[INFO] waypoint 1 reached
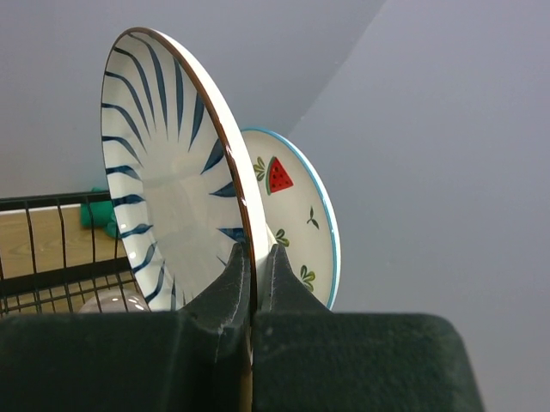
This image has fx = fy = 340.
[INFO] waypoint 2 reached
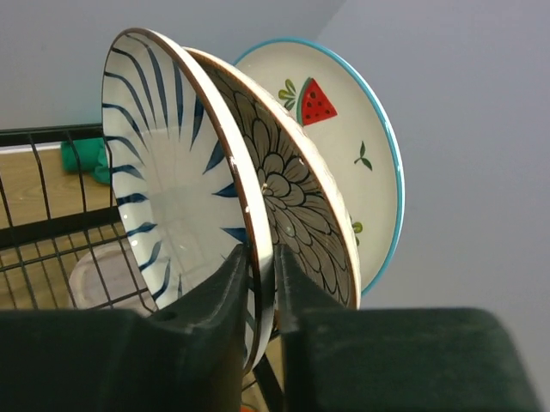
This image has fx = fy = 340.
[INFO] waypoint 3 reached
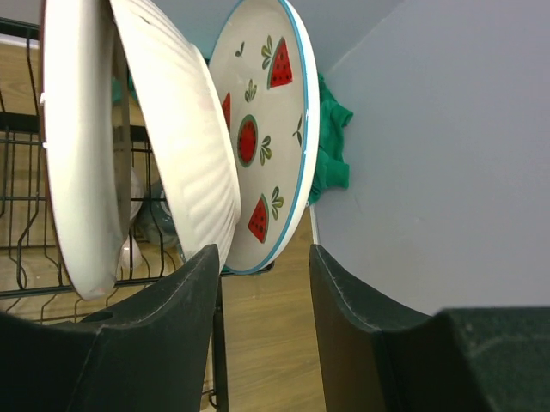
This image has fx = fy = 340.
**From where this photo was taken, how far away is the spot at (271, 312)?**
Close to 557mm.

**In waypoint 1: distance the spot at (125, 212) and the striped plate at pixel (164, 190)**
It's about 53mm.

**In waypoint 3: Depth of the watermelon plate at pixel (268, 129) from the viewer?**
239mm.

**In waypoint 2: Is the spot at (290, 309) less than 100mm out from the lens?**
Yes.

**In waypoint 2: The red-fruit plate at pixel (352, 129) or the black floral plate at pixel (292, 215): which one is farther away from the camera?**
the red-fruit plate

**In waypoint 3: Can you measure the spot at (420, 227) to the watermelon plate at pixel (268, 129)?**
roughly 320mm

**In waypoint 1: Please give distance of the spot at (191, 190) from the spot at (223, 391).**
It comes to 154mm.

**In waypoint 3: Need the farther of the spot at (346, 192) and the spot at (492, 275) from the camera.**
The spot at (346, 192) lies farther out.

